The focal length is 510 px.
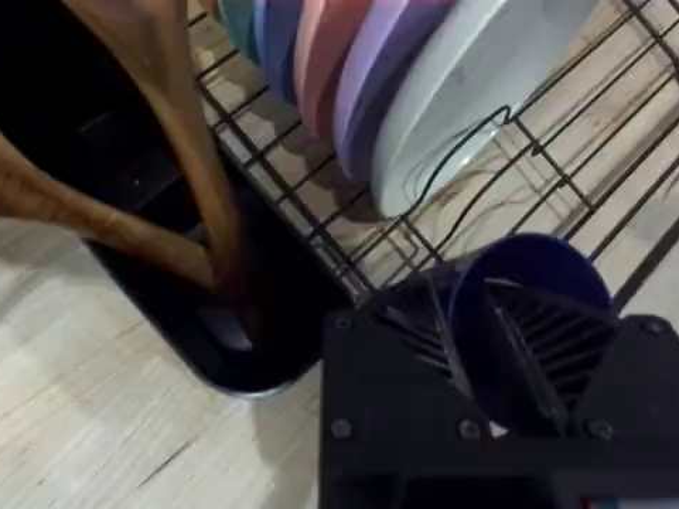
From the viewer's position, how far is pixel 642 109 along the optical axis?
393 millimetres

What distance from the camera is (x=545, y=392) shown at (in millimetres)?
133

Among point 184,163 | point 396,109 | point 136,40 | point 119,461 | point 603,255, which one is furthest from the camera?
point 603,255

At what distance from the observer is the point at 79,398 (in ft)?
0.847

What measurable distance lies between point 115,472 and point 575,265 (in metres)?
0.235

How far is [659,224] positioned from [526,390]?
30.8 centimetres

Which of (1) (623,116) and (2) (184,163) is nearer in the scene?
(2) (184,163)

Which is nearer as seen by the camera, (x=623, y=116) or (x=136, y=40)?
(x=136, y=40)

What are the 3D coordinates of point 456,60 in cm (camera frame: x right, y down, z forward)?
(4.0, -6.7, 17.9)

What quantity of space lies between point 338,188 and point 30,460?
0.215 m

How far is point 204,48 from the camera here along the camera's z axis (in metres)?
0.309

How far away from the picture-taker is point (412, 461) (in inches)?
4.29

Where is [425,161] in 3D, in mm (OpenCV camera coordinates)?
(49, -53, 294)

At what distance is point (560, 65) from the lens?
14.87 inches

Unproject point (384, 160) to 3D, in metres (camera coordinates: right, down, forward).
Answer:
(0.018, -0.038, 0.210)

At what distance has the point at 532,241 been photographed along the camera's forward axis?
19.5 centimetres

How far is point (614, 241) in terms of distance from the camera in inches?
14.31

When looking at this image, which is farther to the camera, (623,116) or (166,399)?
(623,116)

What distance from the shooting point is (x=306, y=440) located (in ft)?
0.927

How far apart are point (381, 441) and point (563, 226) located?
0.935ft

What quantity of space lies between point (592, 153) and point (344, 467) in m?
0.331

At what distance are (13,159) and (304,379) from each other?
0.198 meters

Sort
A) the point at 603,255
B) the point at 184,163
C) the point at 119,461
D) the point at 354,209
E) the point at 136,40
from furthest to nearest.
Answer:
1. the point at 603,255
2. the point at 354,209
3. the point at 119,461
4. the point at 184,163
5. the point at 136,40
